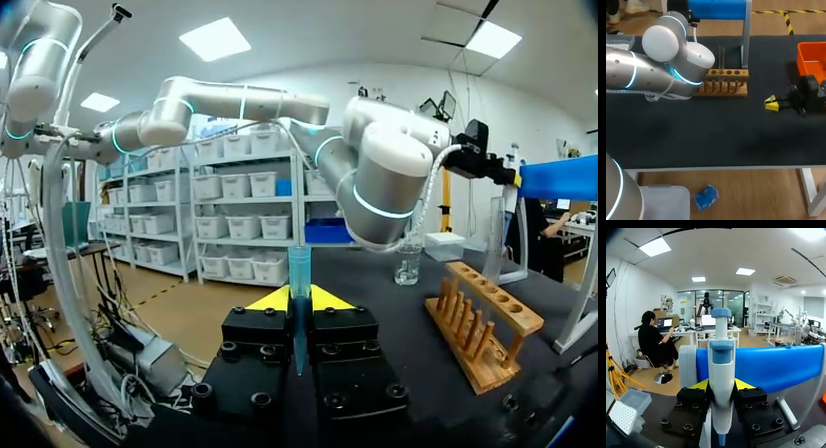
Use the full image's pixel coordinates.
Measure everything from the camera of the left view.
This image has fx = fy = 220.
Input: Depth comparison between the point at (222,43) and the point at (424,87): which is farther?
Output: point at (424,87)
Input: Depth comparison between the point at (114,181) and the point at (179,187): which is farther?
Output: point at (114,181)
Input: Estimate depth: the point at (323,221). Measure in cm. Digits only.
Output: 240
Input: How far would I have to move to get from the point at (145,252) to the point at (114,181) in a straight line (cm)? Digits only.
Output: 149
